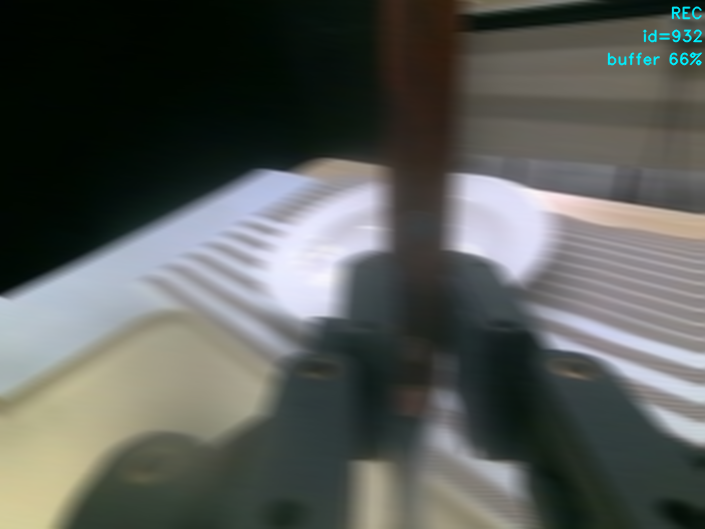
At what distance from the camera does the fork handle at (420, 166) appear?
~8cm
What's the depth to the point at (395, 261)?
~8cm
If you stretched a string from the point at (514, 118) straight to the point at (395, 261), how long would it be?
~155cm
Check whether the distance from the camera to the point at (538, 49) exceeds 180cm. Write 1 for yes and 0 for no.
0
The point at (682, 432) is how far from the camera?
~21cm
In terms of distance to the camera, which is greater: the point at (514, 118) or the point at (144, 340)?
the point at (514, 118)
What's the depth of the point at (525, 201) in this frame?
~35cm
